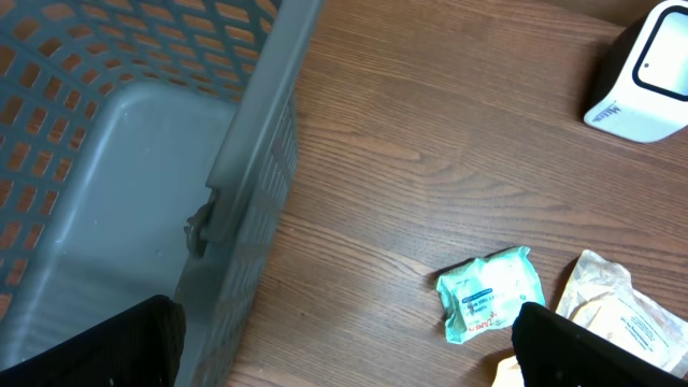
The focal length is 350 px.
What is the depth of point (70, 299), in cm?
36.3
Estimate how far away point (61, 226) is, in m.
0.371
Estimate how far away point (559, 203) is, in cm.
40.6
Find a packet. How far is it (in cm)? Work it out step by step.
Position in the image: (486, 288)
Edge pixels: (444, 308), (537, 278)
Size in the image = sqrt((537 - 444)^2 + (308 - 278)^2) = 98 px
Actual size ≈ 10.5 cm
Distance from the camera = focal length * actual size / size in the image = 350 * 10.5 / 98 = 37.5 cm
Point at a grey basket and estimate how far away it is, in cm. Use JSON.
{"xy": [148, 140], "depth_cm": 39.6}
